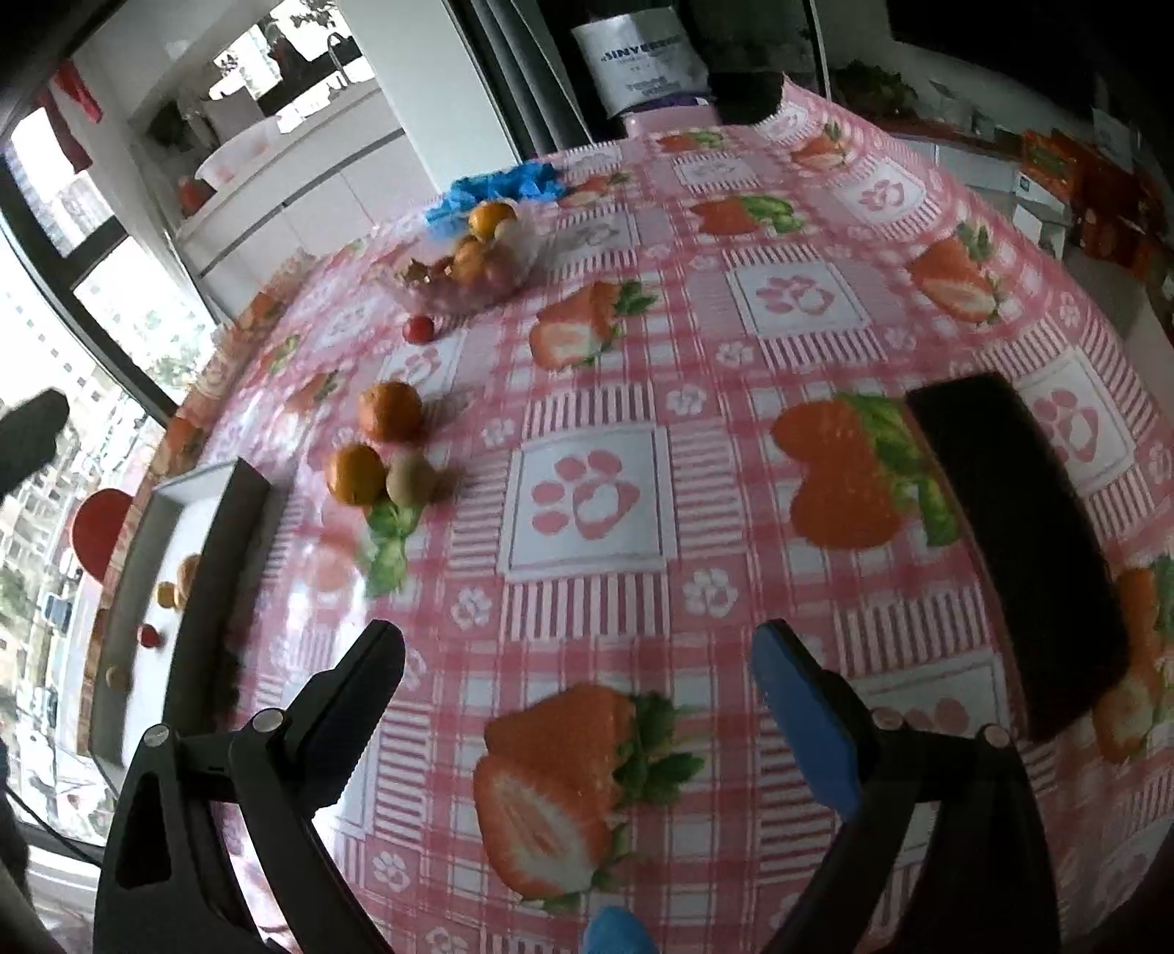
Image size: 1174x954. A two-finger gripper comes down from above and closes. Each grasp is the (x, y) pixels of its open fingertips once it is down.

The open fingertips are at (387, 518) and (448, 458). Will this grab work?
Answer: Yes

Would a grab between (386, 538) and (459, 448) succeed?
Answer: Yes

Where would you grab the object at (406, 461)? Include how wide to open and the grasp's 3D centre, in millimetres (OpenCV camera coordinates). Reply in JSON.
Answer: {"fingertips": [[381, 539], [460, 444]], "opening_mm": 64, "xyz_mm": [-79, -6, 220]}

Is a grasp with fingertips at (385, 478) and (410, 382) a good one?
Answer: No

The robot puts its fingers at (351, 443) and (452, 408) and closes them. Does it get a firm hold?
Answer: Yes

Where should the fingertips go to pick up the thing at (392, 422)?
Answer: [[357, 446], [446, 403]]

